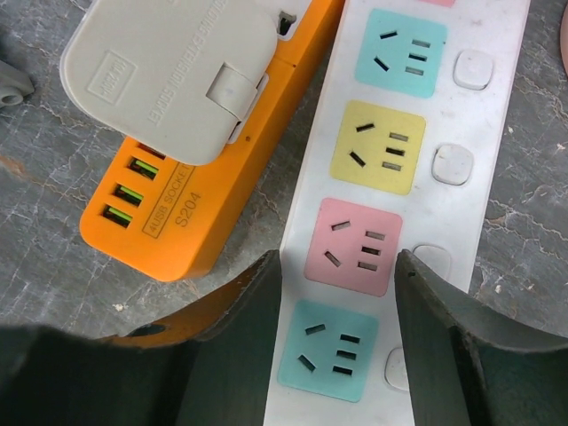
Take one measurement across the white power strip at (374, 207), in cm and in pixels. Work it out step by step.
True size ≈ 7.6 cm
Opposite edges: (296, 190), (480, 230)
Size in pixels = sqrt((480 - 296)^2 + (230 - 190)^2) = 188 px
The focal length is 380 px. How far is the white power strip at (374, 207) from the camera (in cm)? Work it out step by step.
Distance from the camera = focal length * true size / size in pixels = 380 * 7.6 / 188 = 15.4 cm
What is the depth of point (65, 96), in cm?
18.9
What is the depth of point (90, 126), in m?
0.188
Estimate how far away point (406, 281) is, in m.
0.121
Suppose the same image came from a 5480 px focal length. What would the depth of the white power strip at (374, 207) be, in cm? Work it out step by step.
Distance from the camera = focal length * true size / size in pixels = 5480 * 7.6 / 188 = 221.5 cm
